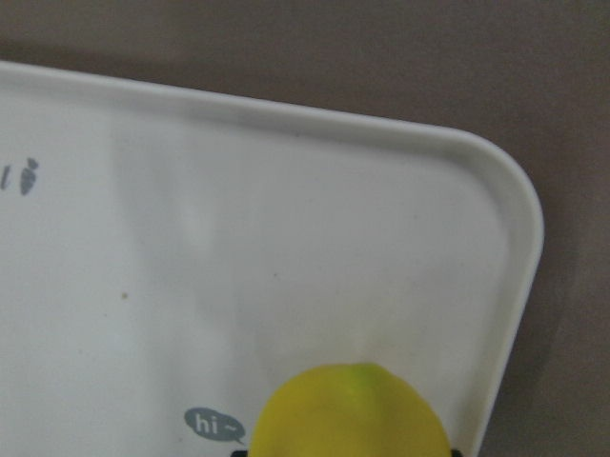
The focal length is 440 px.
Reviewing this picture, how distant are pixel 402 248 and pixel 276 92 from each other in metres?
0.070

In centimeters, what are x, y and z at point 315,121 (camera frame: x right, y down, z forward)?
(0.3, -3.5, 14.7)

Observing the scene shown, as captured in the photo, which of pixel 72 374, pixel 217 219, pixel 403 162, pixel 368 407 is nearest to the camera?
pixel 368 407

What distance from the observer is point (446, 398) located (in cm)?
16.6

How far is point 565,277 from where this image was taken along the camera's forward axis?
5.84 inches

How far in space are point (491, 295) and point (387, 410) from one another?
0.180 feet

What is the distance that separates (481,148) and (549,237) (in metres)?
0.042

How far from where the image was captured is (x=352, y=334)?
0.169m

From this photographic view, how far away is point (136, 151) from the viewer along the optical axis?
170mm

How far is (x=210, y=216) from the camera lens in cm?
16.9

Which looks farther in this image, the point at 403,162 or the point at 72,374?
the point at 72,374

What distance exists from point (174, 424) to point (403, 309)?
0.118 meters

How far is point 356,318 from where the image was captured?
0.546ft

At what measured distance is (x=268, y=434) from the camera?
0.443 feet

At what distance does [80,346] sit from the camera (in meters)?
0.200

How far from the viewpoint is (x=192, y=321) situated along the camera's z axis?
183 millimetres

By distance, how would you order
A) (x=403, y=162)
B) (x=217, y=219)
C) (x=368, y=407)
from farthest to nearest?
(x=217, y=219)
(x=403, y=162)
(x=368, y=407)

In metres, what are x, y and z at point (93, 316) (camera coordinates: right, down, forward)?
(-0.093, 0.039, 0.194)

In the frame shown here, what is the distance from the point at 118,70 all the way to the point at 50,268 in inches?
3.61

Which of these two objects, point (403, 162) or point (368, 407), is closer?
point (368, 407)

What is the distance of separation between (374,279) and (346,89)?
0.068 meters

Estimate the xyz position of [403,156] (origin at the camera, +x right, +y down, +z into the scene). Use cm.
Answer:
(3.3, -2.4, 14.8)

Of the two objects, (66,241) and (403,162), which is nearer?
(403,162)
